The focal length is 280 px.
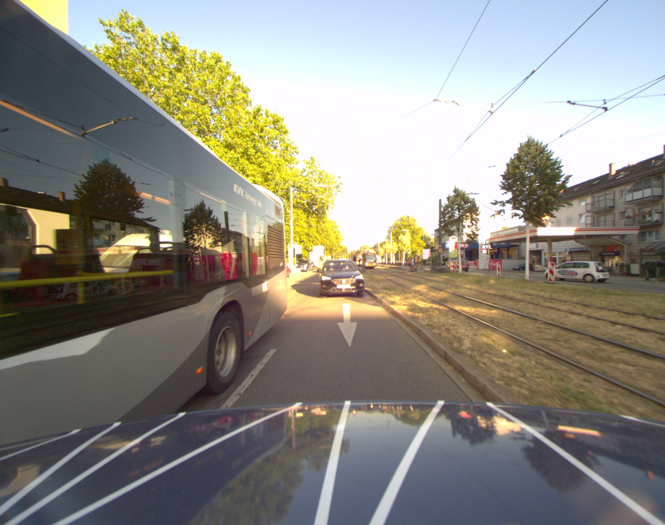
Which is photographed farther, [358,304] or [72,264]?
[358,304]

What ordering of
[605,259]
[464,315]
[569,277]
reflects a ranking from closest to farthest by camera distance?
1. [464,315]
2. [569,277]
3. [605,259]

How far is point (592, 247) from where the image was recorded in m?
37.9

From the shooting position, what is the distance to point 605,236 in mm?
32299

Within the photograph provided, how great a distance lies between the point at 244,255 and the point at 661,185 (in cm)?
4664

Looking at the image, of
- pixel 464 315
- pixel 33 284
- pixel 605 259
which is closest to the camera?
pixel 33 284

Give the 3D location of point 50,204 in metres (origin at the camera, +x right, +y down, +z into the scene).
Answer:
(-3.41, -0.70, 3.57)

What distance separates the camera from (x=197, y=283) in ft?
10.6

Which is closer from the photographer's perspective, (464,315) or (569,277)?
(464,315)

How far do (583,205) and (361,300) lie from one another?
48503mm

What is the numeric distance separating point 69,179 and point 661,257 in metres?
47.6

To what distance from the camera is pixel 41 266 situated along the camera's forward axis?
341cm

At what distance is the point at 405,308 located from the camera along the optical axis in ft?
28.9

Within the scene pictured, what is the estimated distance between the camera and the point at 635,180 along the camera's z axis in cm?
3112

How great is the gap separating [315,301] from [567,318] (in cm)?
830

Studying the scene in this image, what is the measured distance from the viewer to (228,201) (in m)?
3.75

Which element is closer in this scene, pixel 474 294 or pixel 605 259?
pixel 474 294

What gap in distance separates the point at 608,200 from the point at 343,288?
4631 centimetres

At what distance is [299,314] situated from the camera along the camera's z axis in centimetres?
875

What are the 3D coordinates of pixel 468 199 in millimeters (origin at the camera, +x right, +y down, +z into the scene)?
(12224, -5590, 23874)

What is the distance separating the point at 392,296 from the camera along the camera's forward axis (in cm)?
1158

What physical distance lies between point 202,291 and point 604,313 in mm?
10976

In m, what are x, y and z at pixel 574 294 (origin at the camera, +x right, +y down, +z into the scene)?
(10.56, 1.39, 11.31)
